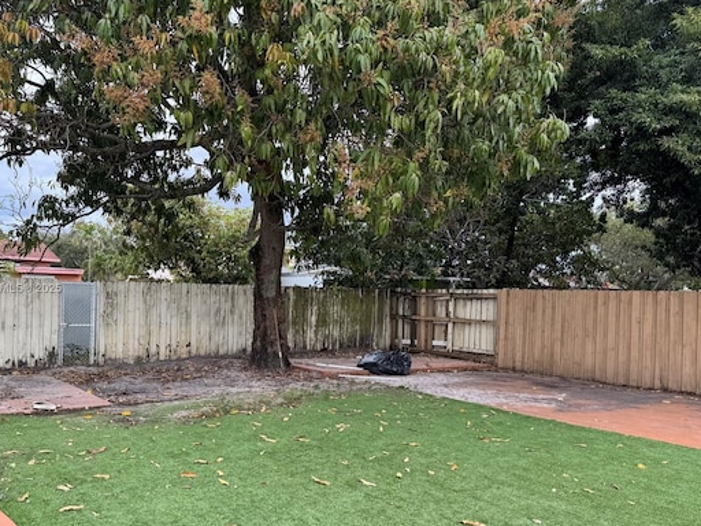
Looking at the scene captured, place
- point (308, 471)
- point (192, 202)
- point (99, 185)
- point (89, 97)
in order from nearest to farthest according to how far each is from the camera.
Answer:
point (308, 471) < point (89, 97) < point (99, 185) < point (192, 202)

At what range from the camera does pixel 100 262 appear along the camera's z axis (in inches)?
644

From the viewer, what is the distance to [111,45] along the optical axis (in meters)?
6.15

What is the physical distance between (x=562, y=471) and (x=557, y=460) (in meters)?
0.33

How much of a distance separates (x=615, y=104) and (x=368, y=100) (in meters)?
6.66

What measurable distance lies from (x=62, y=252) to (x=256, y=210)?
21.5m

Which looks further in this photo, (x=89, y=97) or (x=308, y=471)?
(x=89, y=97)

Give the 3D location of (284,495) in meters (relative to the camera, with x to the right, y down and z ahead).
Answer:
(-0.44, 1.52, 3.96)

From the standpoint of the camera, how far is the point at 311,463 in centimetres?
473

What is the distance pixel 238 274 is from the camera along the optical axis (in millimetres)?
13789

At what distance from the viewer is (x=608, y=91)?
11.3 metres

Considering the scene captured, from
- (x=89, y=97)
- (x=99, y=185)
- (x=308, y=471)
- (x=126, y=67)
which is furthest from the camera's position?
(x=99, y=185)

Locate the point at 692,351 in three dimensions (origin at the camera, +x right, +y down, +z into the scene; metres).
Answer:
(5.05, 1.31, 9.27)

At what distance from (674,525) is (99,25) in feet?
20.4

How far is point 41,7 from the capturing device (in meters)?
5.99

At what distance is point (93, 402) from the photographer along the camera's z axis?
22.8 feet

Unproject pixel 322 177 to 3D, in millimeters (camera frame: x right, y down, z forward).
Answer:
(-415, -1246, 9028)

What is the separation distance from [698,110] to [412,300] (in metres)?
6.67

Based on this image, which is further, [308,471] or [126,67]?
[126,67]

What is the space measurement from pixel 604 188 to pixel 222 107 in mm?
11462

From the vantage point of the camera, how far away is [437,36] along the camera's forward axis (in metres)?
5.92

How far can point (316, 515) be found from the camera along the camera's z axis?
3.63 meters

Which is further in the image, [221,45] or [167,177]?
[167,177]
